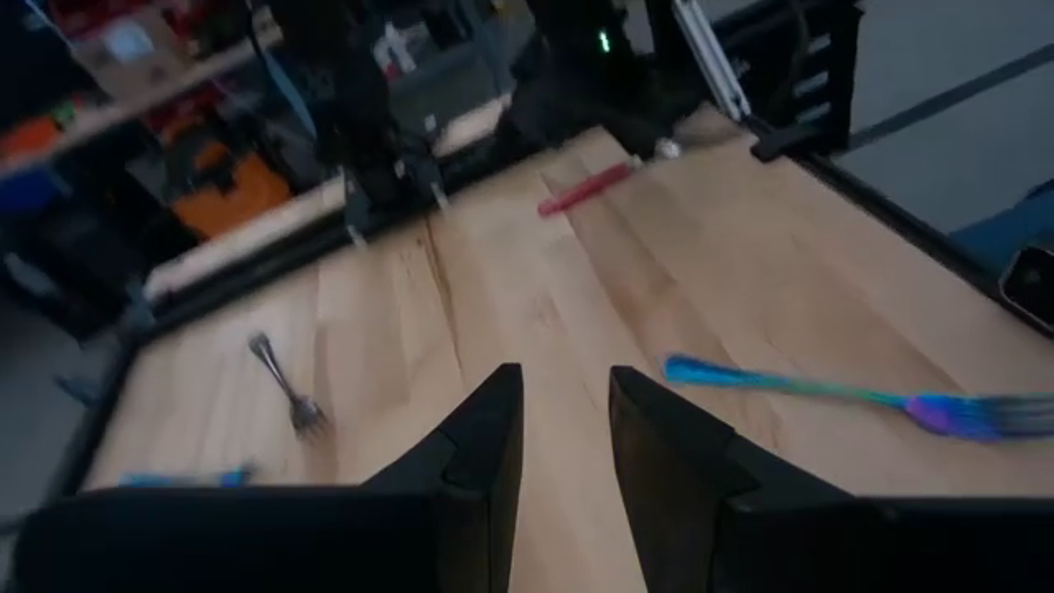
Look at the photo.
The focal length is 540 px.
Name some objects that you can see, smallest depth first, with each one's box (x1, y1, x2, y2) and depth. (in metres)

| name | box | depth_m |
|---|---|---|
| iridescent fork | [664, 354, 1054, 441] | 0.272 |
| silver fork | [249, 333, 326, 438] | 0.454 |
| red handled utensil | [537, 158, 641, 217] | 0.539 |

